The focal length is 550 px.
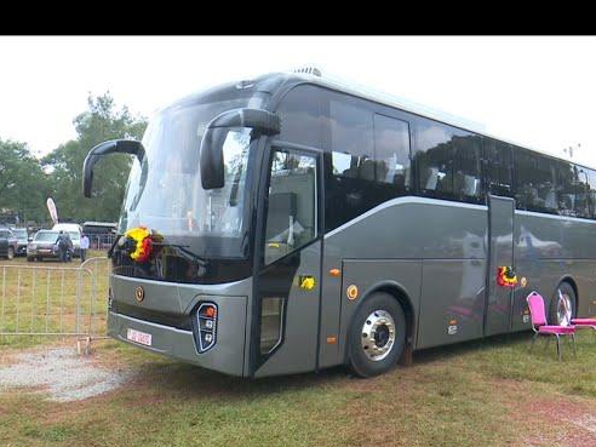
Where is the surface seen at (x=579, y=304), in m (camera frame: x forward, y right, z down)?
(10.80, 5.72, 1.65)

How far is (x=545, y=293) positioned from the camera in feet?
32.2

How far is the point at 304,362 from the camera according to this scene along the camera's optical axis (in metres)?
5.82

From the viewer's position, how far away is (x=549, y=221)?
31.9 ft

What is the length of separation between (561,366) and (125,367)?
19.5ft

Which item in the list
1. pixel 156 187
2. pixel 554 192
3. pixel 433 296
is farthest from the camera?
pixel 554 192

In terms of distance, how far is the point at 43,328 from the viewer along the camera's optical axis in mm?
9607

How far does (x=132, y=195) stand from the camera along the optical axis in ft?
21.0

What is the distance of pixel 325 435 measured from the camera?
469cm

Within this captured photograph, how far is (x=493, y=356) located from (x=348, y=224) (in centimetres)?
371

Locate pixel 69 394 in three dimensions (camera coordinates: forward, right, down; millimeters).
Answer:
(5944, -2446, 1835)

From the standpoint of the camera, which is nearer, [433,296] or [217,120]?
[217,120]

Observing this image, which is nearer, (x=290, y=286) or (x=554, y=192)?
(x=290, y=286)

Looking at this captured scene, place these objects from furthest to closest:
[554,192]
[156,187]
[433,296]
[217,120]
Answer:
[554,192]
[433,296]
[156,187]
[217,120]

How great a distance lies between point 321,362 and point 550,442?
2.41 meters

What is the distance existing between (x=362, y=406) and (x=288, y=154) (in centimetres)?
270

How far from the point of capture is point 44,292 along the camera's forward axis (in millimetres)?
14669

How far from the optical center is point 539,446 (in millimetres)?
4574

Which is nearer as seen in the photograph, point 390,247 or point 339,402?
point 339,402

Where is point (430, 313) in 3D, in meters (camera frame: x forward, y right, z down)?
(7.39, 1.82, 1.23)

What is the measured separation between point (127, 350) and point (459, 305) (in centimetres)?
487

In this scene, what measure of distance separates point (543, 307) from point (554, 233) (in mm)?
1960

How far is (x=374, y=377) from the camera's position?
6.63 metres
